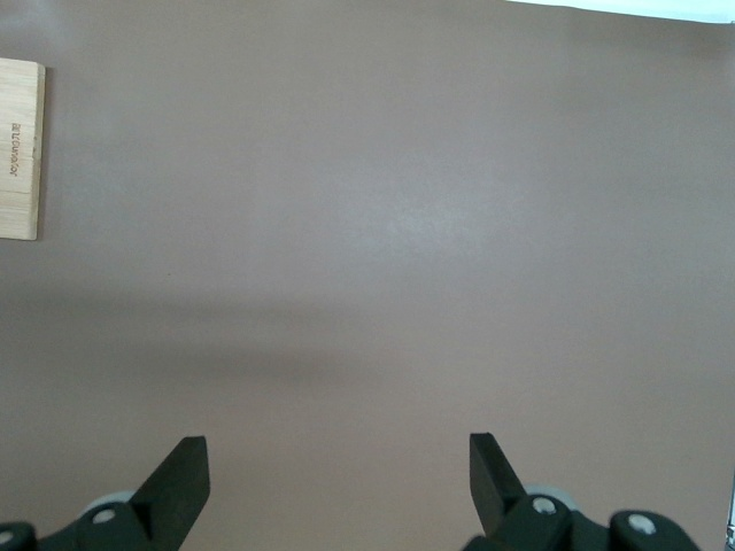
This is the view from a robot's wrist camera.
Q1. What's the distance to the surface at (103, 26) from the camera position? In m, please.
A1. About 0.603 metres from the camera.

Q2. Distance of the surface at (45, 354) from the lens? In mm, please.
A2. That's 626 millimetres.

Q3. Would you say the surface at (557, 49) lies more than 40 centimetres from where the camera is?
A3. yes

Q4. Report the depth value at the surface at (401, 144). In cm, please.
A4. It's 62.7 centimetres away.

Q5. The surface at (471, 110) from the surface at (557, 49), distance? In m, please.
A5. The distance is about 0.151 metres.

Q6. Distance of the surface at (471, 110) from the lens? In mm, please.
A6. It's roughly 628 millimetres from the lens.

